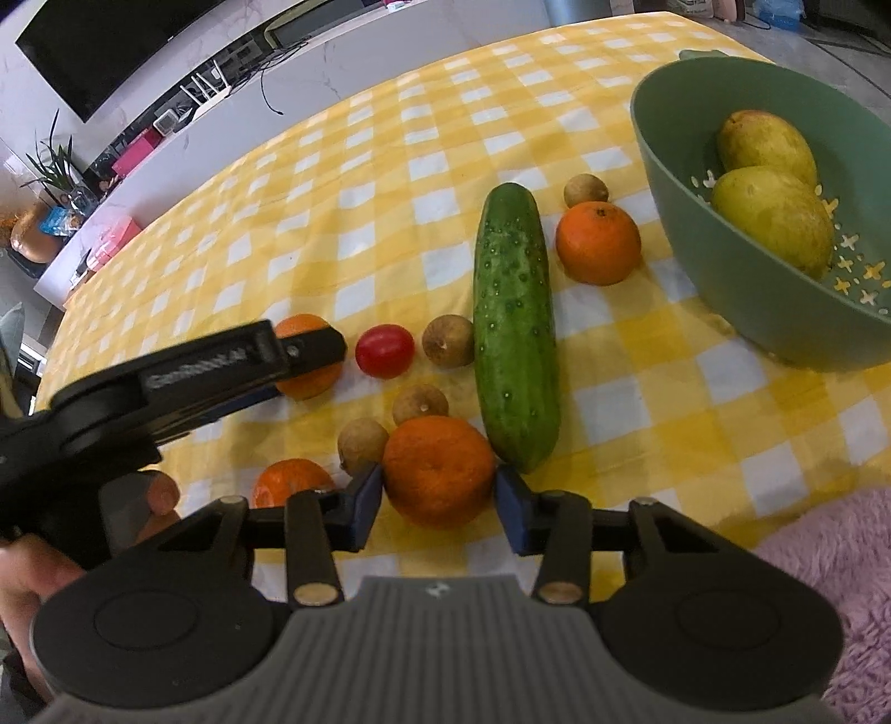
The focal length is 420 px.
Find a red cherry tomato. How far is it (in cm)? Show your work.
Location: (385, 350)
Edges: (355, 351), (414, 351)
Apparent size = 414 - 355 = 59 px
Actual size ~ 3.0 cm
Distance = focal length * actual size / apparent size = 420 * 3.0 / 59 = 21.4 cm
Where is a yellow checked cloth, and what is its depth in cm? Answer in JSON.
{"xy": [351, 219], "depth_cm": 29.7}
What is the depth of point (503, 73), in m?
0.34
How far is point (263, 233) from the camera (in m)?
0.34
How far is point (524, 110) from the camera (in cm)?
29.7
